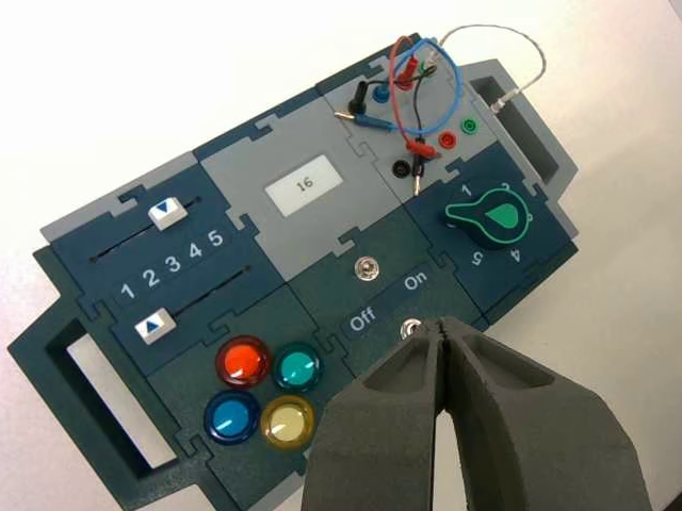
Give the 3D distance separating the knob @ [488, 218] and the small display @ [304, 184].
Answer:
approx. 133 millimeters
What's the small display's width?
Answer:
approx. 25 millimeters
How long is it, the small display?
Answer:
approx. 48 millimeters
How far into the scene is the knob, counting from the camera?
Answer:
approx. 332 millimeters
